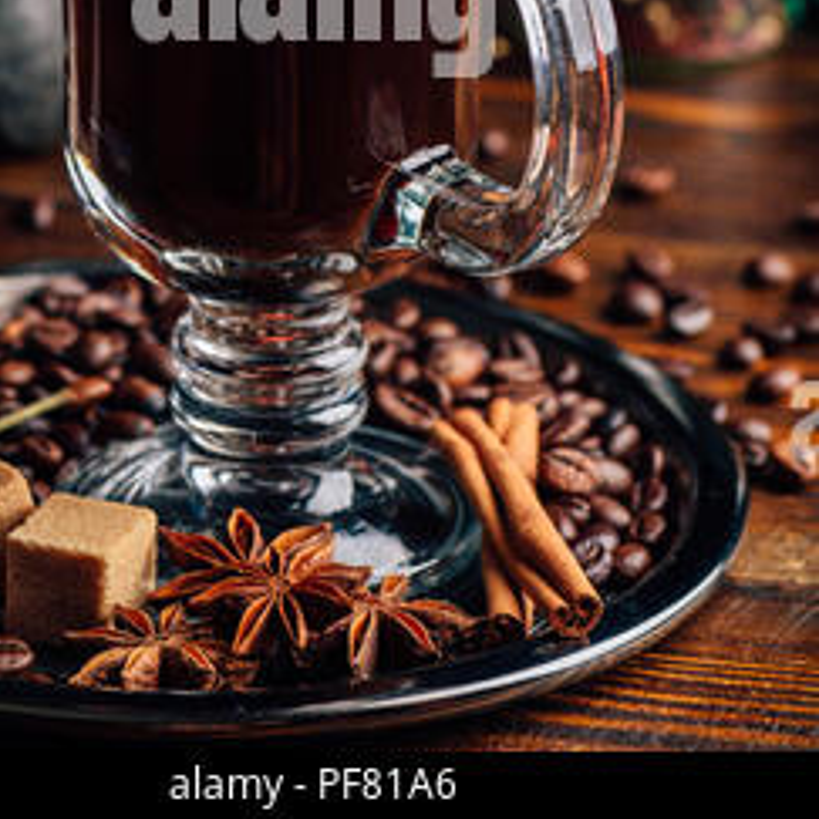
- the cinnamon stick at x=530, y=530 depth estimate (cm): 57.8
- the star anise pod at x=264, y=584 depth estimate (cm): 56.2
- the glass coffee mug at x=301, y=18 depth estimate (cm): 55.9
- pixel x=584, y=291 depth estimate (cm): 69.8
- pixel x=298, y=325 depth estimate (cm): 58.3
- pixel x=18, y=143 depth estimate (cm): 76.2
